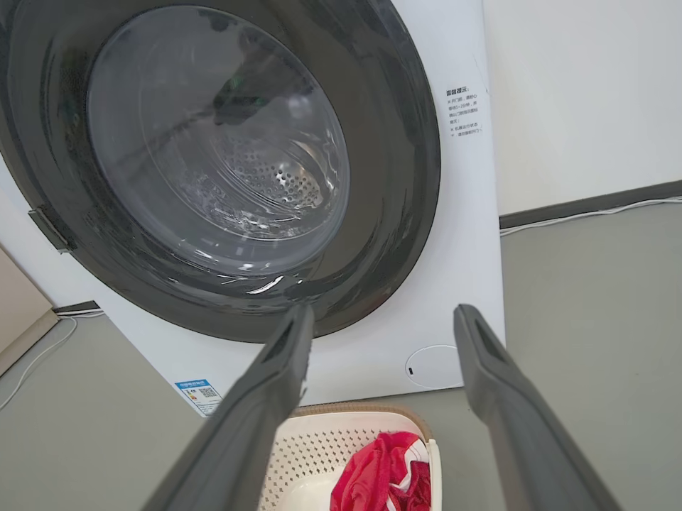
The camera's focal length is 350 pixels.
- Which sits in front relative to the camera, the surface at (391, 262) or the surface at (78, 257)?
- the surface at (391, 262)
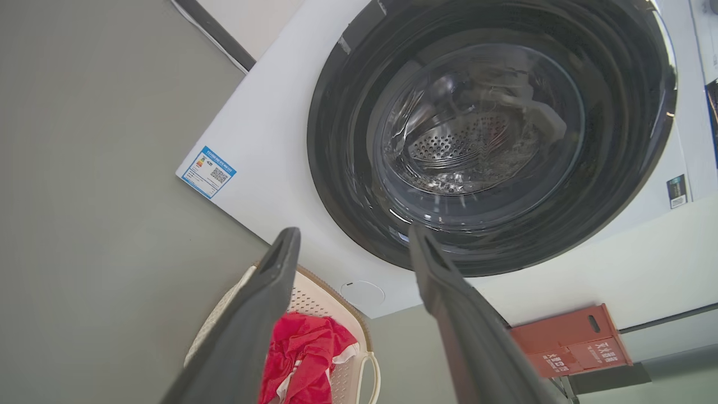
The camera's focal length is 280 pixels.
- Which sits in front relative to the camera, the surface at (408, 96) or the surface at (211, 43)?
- the surface at (408, 96)
